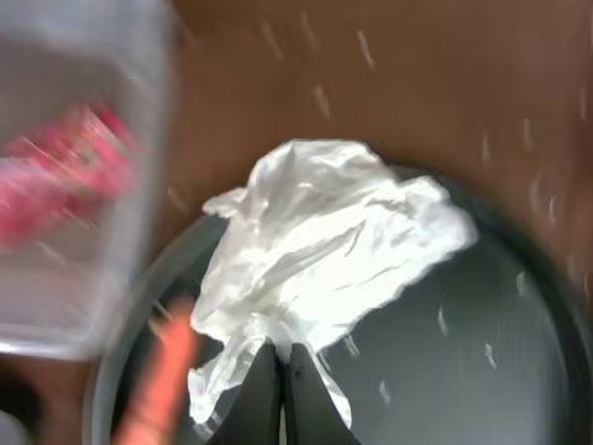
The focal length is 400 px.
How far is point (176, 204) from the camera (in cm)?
28.3
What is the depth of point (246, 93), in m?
0.288
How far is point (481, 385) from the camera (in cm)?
30.3
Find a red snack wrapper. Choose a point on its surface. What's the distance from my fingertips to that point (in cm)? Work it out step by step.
Where the fingertips would meet: at (283, 365), depth ≈ 9.5 cm
Red snack wrapper: at (27, 186), depth ≈ 26.5 cm
Ahead = object depth - fingertip depth = 26.5 - 9.5 = 17.0 cm
Right of the fingertips ≈ -17.2 cm
Down from the fingertips ≈ -5.9 cm
Total distance = √(ahead² + right² + down²) = √(17.0² + (-17.2)² + (-5.9)²) = 24.9 cm
